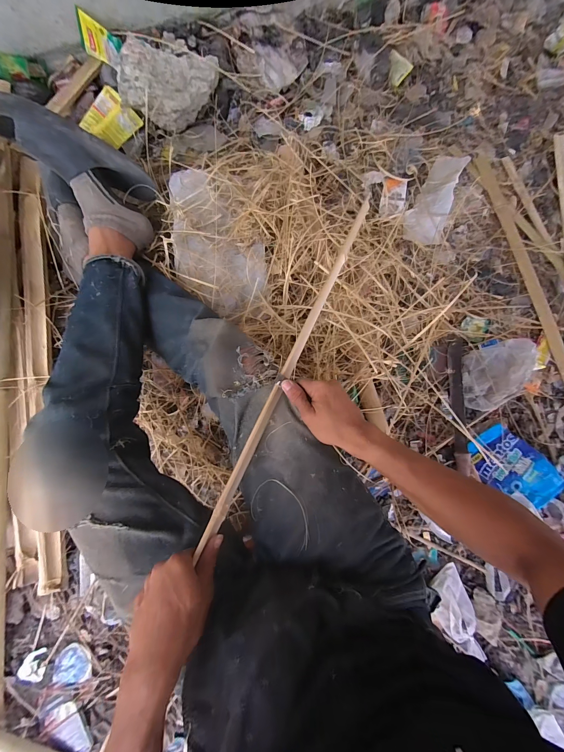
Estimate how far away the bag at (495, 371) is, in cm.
73.3
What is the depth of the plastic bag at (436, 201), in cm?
80.9
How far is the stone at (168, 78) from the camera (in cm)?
74.2
